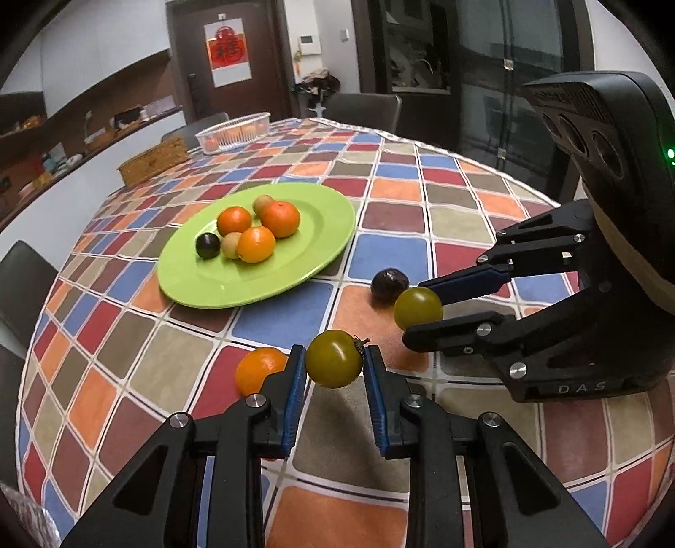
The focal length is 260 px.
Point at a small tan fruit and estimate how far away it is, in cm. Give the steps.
Pixel: (228, 244)
Edge pixels: (228, 258), (232, 232)
Apparent size = sqrt((232 - 228)**2 + (258 - 232)**2) = 26 px
Real size ~ 2.5 cm
Depth = focal length * real size / apparent size = 260 * 2.5 / 26 = 25.0 cm
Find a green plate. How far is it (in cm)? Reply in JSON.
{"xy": [195, 282], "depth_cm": 21.3}
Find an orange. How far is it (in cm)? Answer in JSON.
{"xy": [265, 360], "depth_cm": 13.9}
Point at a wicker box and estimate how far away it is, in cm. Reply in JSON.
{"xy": [167, 154], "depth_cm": 64.7}
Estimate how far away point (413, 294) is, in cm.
13.9
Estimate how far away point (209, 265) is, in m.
0.241
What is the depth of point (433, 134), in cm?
205.1
